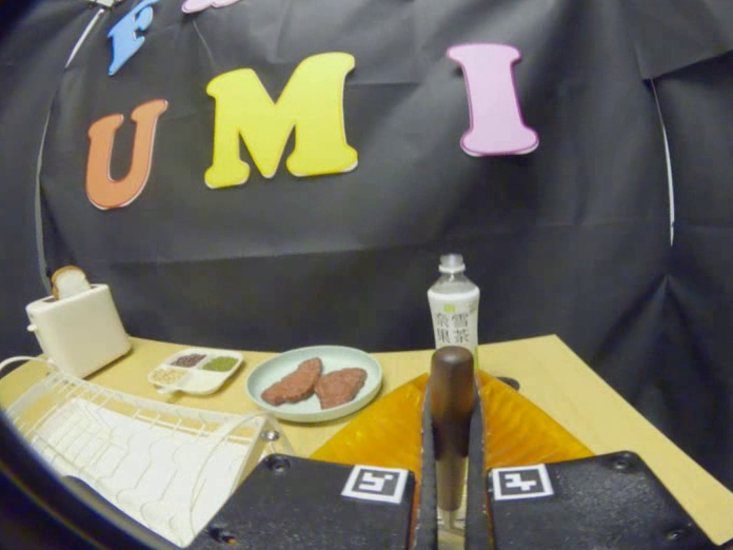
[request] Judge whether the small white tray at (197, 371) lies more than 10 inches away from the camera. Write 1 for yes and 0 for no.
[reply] 1
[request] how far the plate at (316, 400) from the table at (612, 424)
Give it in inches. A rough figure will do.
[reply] 14
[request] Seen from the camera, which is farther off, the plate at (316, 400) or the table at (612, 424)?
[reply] plate
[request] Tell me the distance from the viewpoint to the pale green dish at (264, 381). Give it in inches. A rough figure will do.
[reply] 19
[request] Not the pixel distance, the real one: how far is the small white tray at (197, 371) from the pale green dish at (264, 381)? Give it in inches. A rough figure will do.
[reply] 6
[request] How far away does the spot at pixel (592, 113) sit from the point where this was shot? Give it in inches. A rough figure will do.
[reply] 20
